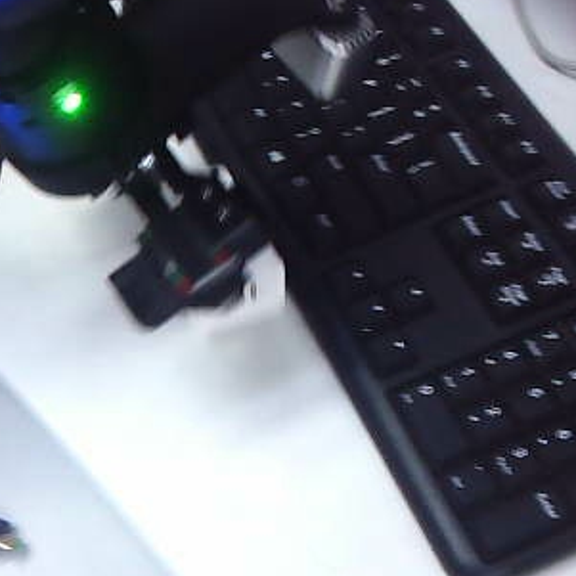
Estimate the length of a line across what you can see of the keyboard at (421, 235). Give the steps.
True size ≈ 15.2 cm
Endpoints: (310, 325), (554, 130)
Apparent size = √((554 - 310)² + (325 - 130)²) = 312 px
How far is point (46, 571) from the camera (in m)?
0.369
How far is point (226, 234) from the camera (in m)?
0.289
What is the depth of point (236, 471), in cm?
36.9
